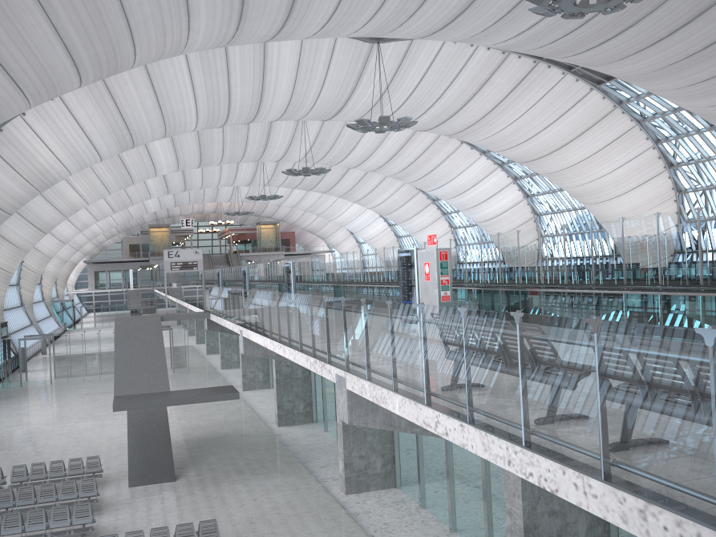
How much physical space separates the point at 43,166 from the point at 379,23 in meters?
21.4

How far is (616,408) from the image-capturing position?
14.6 ft

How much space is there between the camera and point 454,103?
46659mm

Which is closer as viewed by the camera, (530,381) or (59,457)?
(530,381)

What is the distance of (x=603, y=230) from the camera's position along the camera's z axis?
14318mm

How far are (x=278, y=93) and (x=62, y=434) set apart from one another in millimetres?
23196

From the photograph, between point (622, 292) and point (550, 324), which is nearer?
point (550, 324)

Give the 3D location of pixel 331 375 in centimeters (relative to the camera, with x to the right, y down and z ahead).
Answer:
(-41, 165, 1096)

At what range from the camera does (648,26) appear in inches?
1214

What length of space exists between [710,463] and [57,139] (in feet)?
132

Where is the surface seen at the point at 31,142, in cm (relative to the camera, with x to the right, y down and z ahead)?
(-1741, -674, 3783)

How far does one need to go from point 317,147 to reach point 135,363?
1661 inches

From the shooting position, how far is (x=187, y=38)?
2699 cm

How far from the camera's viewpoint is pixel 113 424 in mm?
31828

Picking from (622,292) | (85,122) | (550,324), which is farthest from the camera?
(85,122)

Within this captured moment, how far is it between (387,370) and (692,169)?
46129 millimetres

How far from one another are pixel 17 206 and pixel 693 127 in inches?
1638

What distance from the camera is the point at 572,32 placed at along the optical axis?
31.8 meters

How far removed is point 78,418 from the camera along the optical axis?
3352 cm

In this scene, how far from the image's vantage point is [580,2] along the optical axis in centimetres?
2220

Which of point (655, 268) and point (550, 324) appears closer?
point (550, 324)

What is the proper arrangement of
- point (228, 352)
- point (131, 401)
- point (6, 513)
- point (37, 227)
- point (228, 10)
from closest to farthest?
1. point (6, 513)
2. point (131, 401)
3. point (228, 10)
4. point (228, 352)
5. point (37, 227)

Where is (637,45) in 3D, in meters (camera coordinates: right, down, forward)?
(12.80, -10.21, 32.52)
